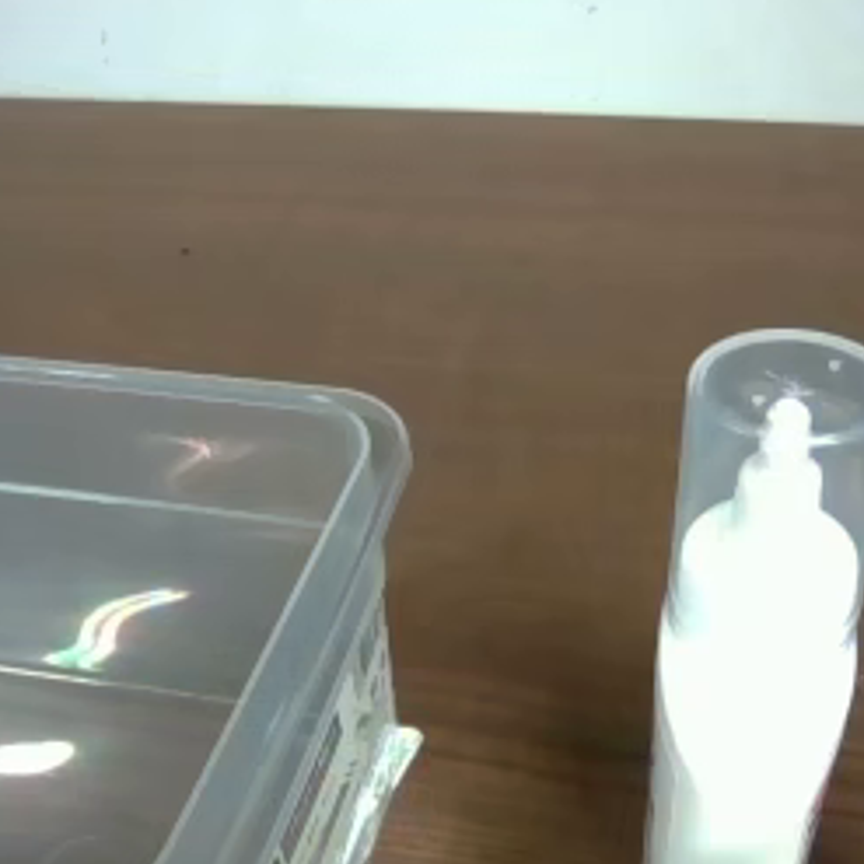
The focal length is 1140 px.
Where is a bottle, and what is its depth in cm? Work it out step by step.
Pixel: (771, 683)
Opposite edges: (658, 677), (849, 699)
Span in pixels = √((849 − 658)² + (699 − 677)²) = 192 px
Actual span ≈ 2.9 cm
Depth = focal length × actual span / span in pixels = 1140 × 2.9 / 192 = 17.2 cm
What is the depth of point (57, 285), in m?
0.476
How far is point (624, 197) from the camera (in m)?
0.512
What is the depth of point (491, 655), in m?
0.313
